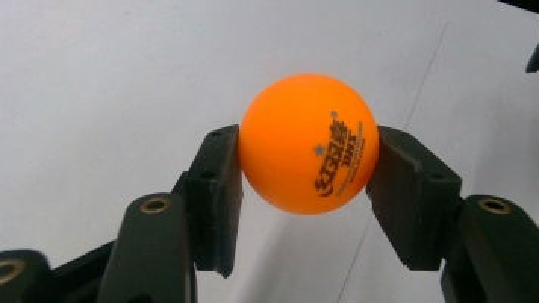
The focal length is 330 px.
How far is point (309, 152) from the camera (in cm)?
7.1
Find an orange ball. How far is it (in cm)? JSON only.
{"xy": [308, 140], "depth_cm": 7.1}
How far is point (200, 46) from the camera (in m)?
0.226
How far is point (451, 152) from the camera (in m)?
0.202
